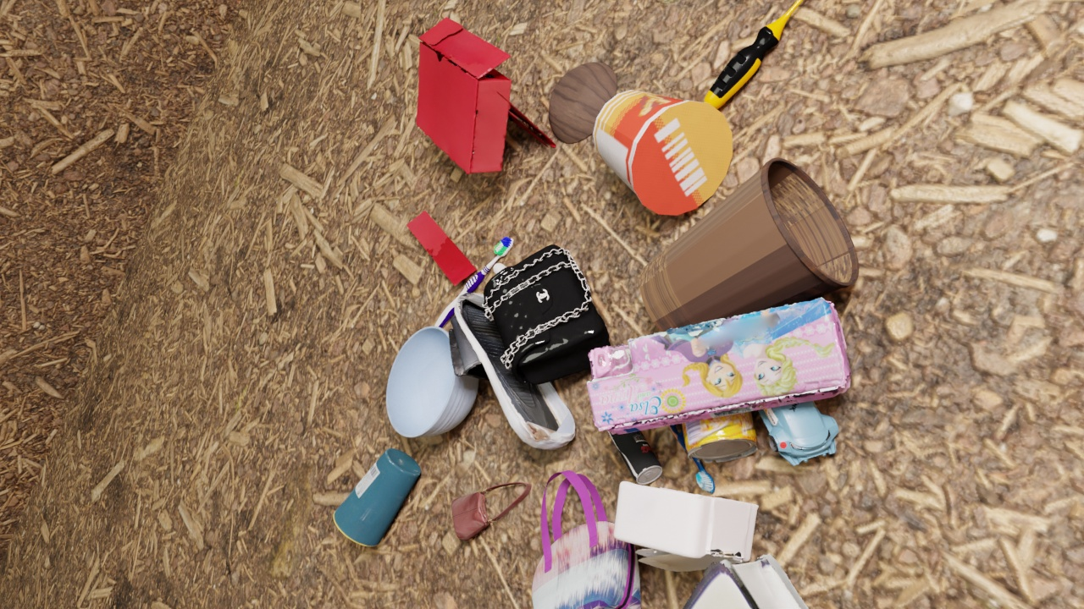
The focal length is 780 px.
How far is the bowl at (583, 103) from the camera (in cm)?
105.7
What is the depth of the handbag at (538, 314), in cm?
90.6
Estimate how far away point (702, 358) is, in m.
0.661
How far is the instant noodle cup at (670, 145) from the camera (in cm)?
87.3
